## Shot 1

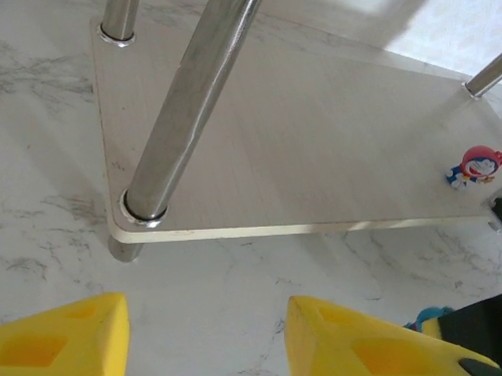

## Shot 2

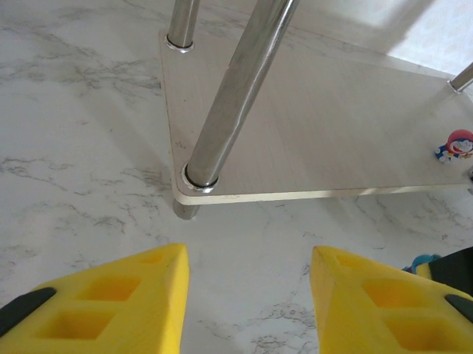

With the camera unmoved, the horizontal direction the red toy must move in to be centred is left.
